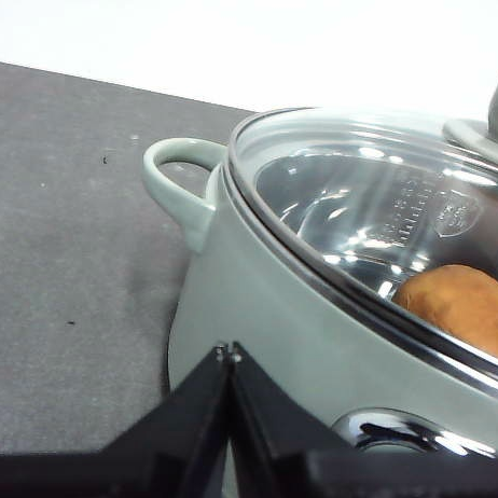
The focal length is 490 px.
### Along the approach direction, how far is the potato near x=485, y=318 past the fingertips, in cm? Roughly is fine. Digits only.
7

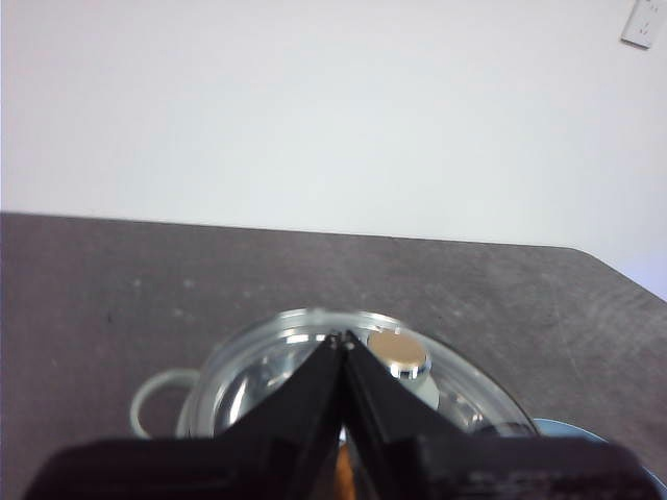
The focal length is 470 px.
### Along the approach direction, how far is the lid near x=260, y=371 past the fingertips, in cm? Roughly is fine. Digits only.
19

